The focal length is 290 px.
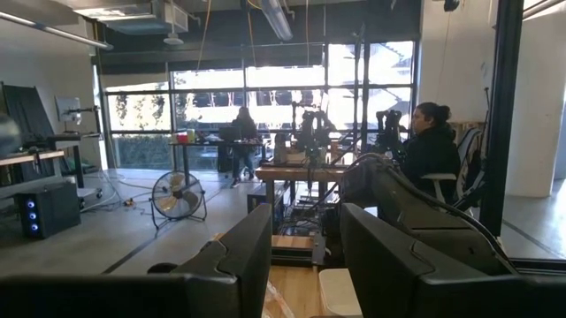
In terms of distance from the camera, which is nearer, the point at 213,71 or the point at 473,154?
the point at 473,154

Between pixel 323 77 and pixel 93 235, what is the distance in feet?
12.30

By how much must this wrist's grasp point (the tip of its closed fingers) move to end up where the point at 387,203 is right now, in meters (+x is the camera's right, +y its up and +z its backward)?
(0.109, -0.029, -0.221)

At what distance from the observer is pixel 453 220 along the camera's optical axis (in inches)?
10.95

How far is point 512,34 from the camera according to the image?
23.04 inches

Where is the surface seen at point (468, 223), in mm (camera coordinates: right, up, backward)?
(176, -59, -272)

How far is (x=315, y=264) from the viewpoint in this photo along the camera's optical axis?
0.74 metres

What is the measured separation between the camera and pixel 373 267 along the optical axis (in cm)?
7.7

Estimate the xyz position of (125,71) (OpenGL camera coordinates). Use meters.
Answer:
(-2.780, 1.581, -4.949)

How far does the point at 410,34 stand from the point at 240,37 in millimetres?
2659

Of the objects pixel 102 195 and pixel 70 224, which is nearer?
pixel 70 224

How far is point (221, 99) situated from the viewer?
4841 millimetres

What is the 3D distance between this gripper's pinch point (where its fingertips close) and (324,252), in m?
0.72

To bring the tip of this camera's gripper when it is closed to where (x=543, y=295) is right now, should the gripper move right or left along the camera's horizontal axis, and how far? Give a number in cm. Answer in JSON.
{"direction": "right", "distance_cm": 2.2}

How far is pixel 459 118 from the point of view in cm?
408.1

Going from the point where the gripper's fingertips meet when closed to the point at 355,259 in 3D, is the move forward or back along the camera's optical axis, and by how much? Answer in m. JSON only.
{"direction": "back", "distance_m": 0.021}

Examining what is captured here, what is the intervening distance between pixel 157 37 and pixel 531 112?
5.68 meters

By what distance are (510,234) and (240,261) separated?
3.88 metres

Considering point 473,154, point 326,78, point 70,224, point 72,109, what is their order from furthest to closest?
point 326,78
point 72,109
point 70,224
point 473,154

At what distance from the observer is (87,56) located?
15.690ft

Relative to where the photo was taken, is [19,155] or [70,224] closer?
[19,155]

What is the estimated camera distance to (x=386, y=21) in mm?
4337

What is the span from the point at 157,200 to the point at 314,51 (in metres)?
3.17

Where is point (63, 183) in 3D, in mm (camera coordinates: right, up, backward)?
(-2469, -240, -3158)

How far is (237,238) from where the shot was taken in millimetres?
75

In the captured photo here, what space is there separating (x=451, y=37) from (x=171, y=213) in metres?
4.40

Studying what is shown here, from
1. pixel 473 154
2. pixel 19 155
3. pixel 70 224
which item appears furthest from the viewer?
pixel 70 224
